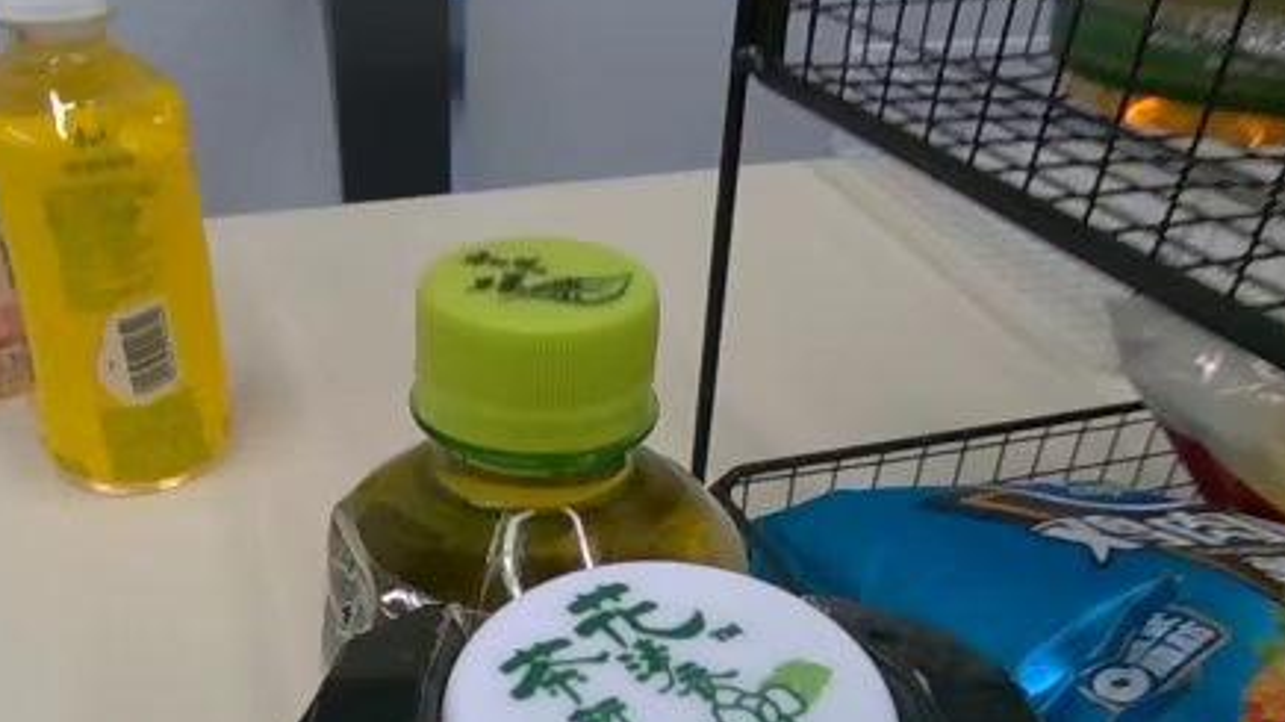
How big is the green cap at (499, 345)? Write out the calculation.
Real size ~ 2.8 cm
Opposite edges: (415, 343), (657, 351)
Size in pixels = sqrt((657 - 415)**2 + (351 - 343)**2) = 242 px
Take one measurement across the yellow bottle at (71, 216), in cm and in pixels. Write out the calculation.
Real size ~ 5.3 cm
Opposite edges: (4, 235), (194, 183)
Size in pixels = sqrt((194 - 4)**2 + (235 - 183)**2) = 197 px
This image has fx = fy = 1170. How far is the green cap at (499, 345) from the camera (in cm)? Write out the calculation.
Depth = focal length * real size / size in pixels = 1170 * 2.8 / 242 = 13.5 cm
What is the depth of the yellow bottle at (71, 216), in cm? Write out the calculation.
Depth = focal length * real size / size in pixels = 1170 * 5.3 / 197 = 31.5 cm
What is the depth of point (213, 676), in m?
0.301
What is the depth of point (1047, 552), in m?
0.216
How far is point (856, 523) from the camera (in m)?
0.248
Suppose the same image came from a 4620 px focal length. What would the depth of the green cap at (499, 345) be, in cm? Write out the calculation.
Depth = focal length * real size / size in pixels = 4620 * 2.8 / 242 = 53.5 cm
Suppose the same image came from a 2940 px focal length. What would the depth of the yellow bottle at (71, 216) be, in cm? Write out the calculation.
Depth = focal length * real size / size in pixels = 2940 * 5.3 / 197 = 79.1 cm
